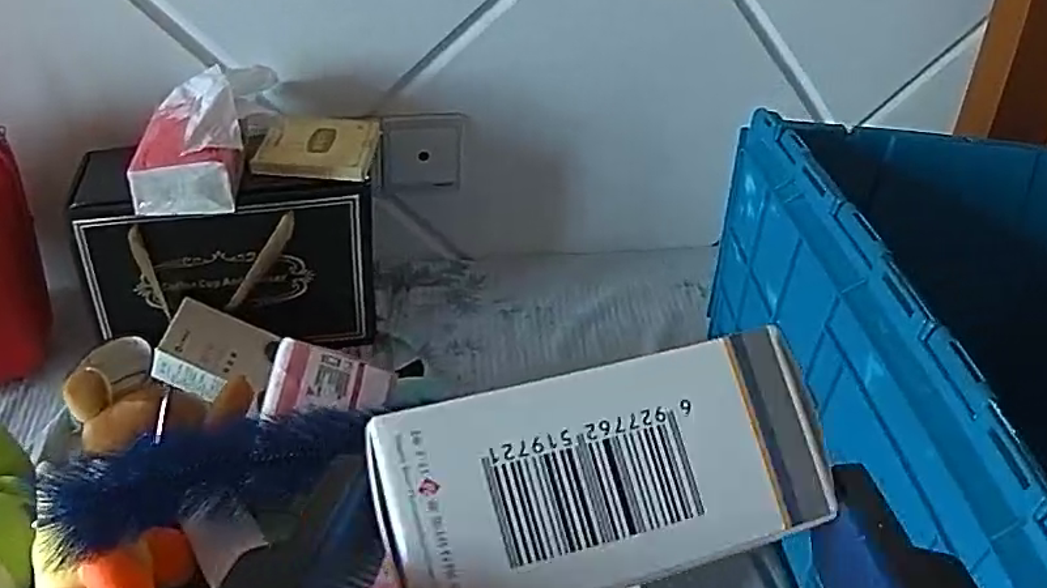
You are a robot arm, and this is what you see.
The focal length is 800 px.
| the white barcode box at column 545, row 493 width, estimated | 3cm |
| true distance the white barcode box at column 545, row 493 to the black box at column 320, row 286 | 66cm |
| deeper object, the black box at column 320, row 286 vs the white barcode box at column 545, row 493 | the black box |
